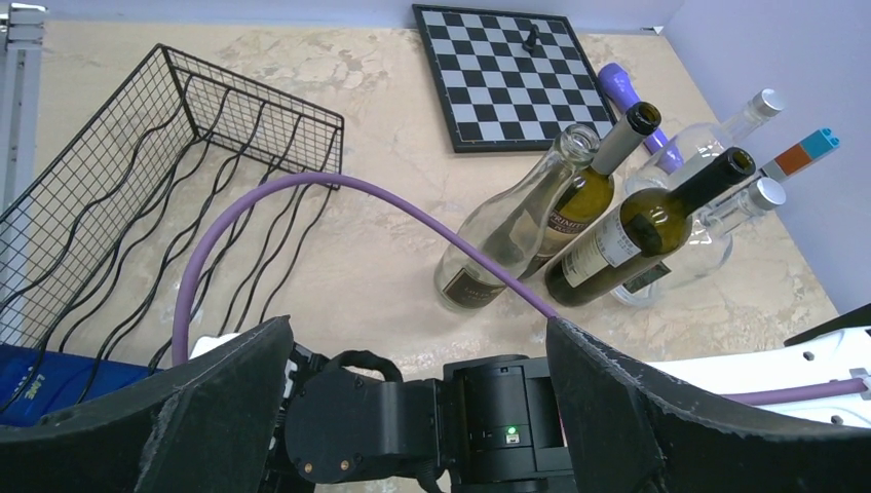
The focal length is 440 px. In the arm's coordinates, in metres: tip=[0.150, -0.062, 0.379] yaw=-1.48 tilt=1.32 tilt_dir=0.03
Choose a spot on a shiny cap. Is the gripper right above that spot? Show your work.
Shiny cap: pixel (766, 194)
Going straight down, the gripper lands at: (349, 425)
Offset right in the image ≈ 0.378 m
Offset up in the image ≈ 0.201 m
Image right, in the arm's axes = (cos(yaw), sin(yaw)) = (cos(-1.48), sin(-1.48)) = (0.091, -0.996)
Image up, in the arm's axes = (-sin(yaw), cos(yaw)) = (0.996, 0.091)
Move = offset right × image right + offset up × image up = 0.378 × (0.091, -0.996) + 0.201 × (0.996, 0.091) = (0.235, -0.358) m
Target = tip + move = (0.150, -0.062) + (0.235, -0.358) = (0.385, -0.420) m
Distance to move = √(0.235² + (-0.358)²) = 0.428 m
Lined up (within 0.02 m)? 0.428 ≥ 0.02, so no
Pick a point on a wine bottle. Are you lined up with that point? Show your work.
Wine bottle: pixel (588, 195)
Going straight down, the gripper lands at: (349, 425)
Offset right in the image ≈ 0.201 m
Offset up in the image ≈ 0.197 m
Image right, in the arm's axes = (cos(yaw), sin(yaw)) = (cos(-1.48), sin(-1.48)) = (0.091, -0.996)
Image up, in the arm's axes = (-sin(yaw), cos(yaw)) = (0.996, 0.091)
Move = offset right × image right + offset up × image up = 0.201 × (0.091, -0.996) + 0.197 × (0.996, 0.091) = (0.215, -0.182) m
Target = tip + move = (0.150, -0.062) + (0.215, -0.182) = (0.365, -0.244) m
Distance to move = √(0.215² + (-0.182)²) = 0.282 m
Lined up (within 0.02 m)? 0.282 ≥ 0.02, so no
